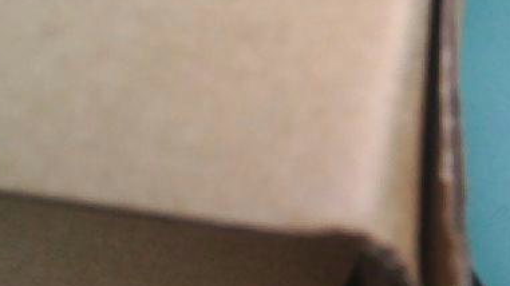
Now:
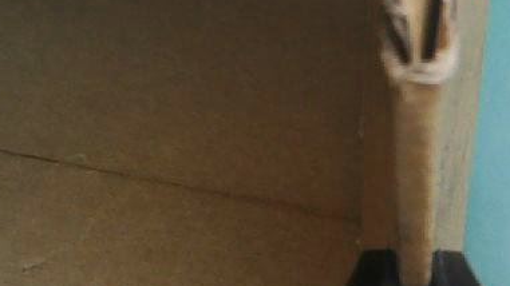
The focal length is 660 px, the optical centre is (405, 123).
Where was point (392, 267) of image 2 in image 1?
on the gripper
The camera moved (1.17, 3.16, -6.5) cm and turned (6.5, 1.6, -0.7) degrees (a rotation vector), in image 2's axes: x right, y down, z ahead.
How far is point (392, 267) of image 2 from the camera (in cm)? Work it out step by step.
Same point in image 1: it moves with the camera, so can't triangulate
Depth ≈ 10.7 cm
